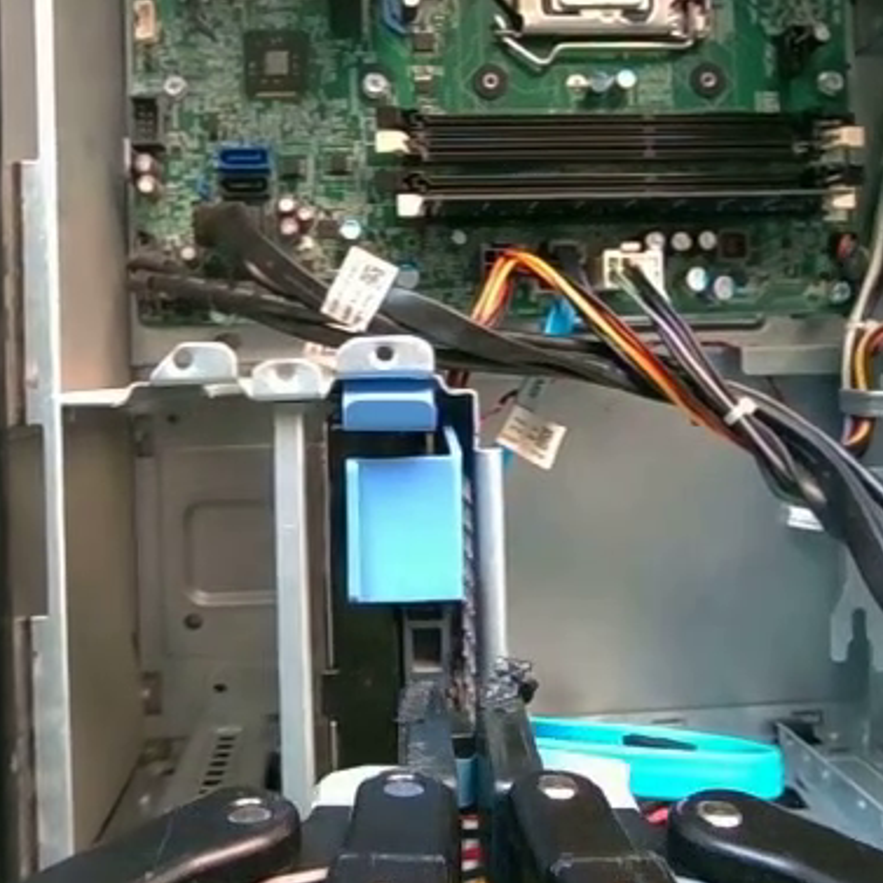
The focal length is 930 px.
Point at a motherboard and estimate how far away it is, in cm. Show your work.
Pixel: (448, 24)
Opposite edges: (132, 56), (846, 56)
Size in pixels = 846 − 132 = 714 px
Actual size ≈ 24.2 cm
Distance = focal length × actual size / size in pixels = 930 × 24.2 / 714 = 31.5 cm
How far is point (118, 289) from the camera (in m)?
0.29
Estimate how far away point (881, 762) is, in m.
0.30
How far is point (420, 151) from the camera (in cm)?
29.5
